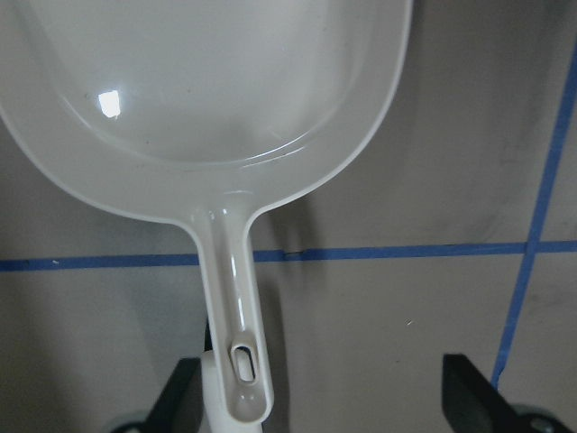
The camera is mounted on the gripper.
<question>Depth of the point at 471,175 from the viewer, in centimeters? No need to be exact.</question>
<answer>around 29 centimeters</answer>
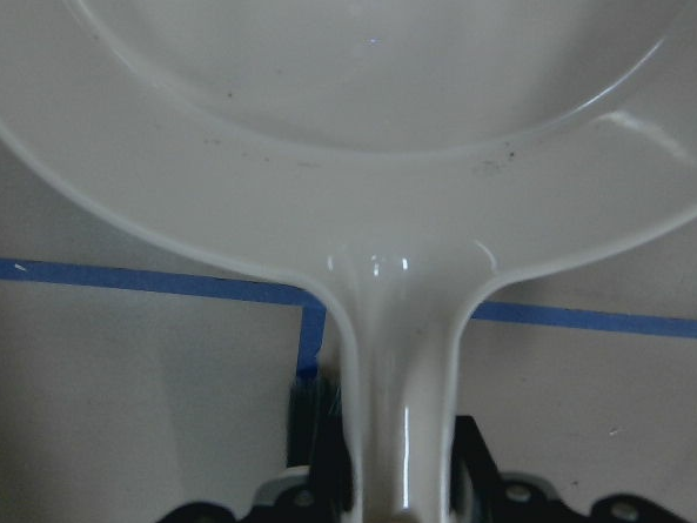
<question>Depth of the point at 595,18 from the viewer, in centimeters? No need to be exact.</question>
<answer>around 16 centimeters</answer>
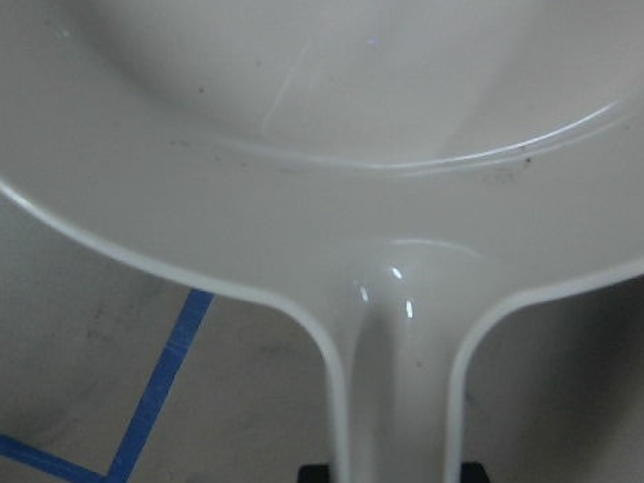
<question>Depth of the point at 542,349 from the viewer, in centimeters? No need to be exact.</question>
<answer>around 28 centimeters</answer>
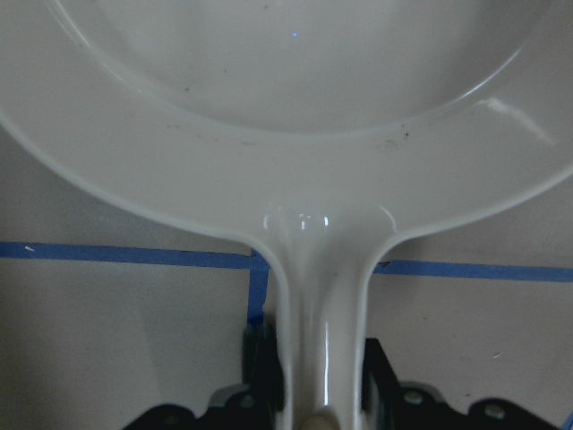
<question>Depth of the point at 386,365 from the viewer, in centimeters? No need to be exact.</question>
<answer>around 13 centimeters</answer>
